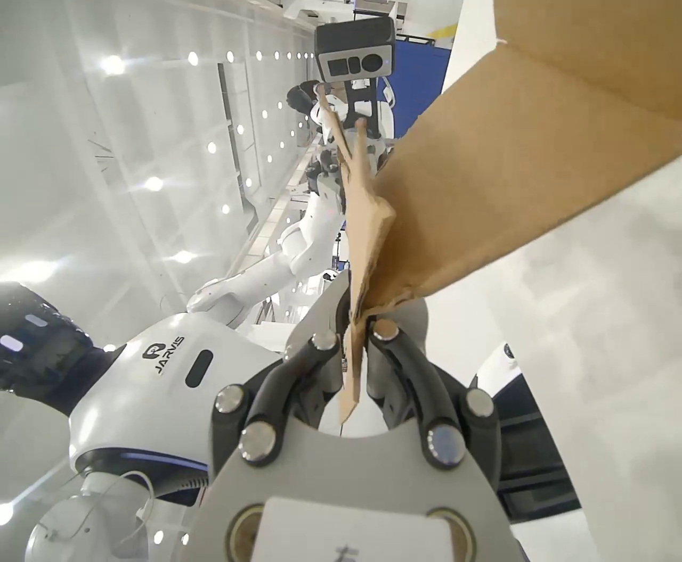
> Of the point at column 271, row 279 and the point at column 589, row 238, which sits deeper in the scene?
point at column 271, row 279
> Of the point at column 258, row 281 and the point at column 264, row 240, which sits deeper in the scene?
point at column 264, row 240
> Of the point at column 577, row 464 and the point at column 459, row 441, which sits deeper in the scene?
point at column 577, row 464
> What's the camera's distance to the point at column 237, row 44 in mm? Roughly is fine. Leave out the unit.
5005
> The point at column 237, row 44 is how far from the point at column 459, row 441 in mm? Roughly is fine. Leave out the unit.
7268
